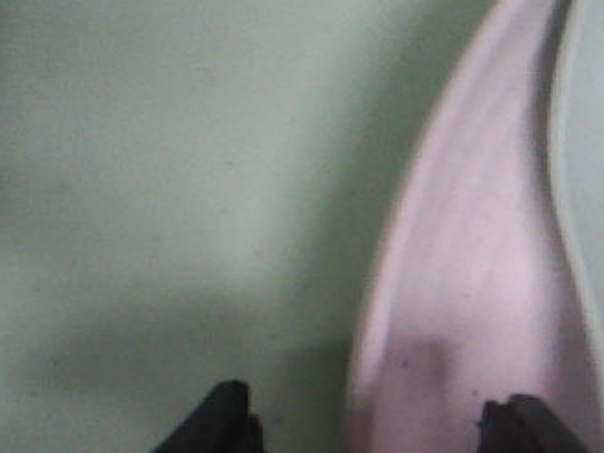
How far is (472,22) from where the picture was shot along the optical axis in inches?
6.00

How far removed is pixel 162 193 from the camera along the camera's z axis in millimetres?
131

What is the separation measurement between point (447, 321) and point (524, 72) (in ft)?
0.145

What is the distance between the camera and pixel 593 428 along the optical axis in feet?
0.502

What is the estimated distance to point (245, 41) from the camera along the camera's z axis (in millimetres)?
137

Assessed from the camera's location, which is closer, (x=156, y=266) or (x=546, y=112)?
(x=156, y=266)

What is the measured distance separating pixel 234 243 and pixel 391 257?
2.4cm

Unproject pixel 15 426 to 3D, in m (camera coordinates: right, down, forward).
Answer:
(-0.037, 0.026, 0.123)

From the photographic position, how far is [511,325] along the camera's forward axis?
0.148 meters

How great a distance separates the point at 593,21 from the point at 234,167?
66 mm

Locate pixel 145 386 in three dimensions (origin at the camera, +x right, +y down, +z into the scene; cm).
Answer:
(-2.2, 2.2, 12.9)

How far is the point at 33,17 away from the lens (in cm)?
12.6

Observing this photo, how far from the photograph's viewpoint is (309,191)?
0.139 meters

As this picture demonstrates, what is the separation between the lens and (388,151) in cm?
14.5

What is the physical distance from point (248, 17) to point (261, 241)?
0.110 ft

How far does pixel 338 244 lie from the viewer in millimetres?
141

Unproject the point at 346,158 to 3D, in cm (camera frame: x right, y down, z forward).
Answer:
(0.7, -1.1, 14.2)

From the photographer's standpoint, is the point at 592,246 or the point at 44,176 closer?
the point at 44,176

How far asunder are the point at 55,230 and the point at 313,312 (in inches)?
1.53

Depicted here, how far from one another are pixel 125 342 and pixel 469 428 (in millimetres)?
55
